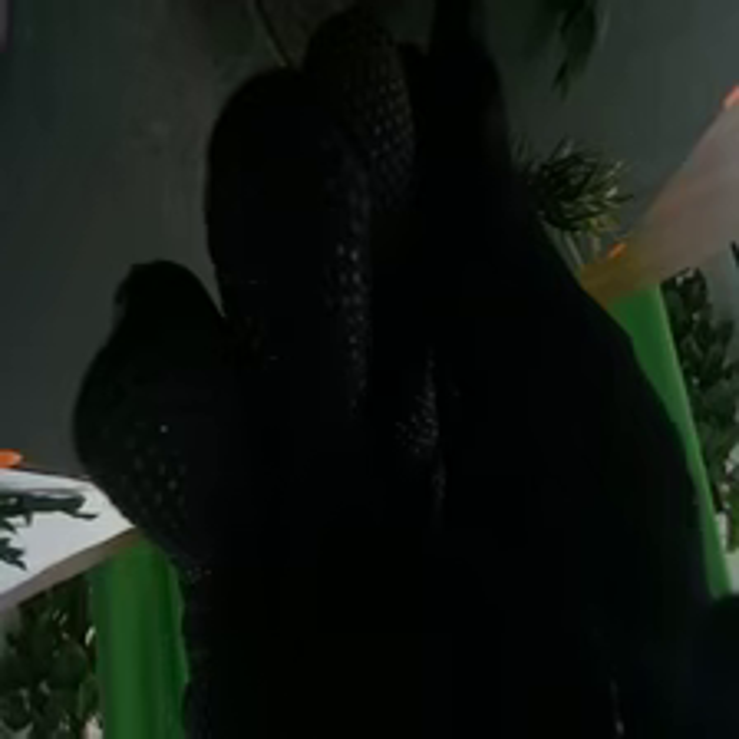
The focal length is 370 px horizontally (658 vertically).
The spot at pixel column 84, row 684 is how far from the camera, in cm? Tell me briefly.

Approximately 244.5 centimeters.

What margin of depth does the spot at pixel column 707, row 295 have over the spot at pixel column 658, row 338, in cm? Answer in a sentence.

My estimate is 127.9 centimeters.

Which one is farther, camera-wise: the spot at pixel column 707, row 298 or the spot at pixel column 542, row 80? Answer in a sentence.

It's the spot at pixel column 707, row 298.

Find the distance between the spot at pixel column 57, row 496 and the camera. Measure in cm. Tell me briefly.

Around 26.1 centimeters.

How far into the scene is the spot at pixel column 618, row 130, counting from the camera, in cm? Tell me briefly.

About 20.0 centimeters.

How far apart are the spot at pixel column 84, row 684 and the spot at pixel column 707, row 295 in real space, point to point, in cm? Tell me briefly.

Close to 434.6 centimeters.

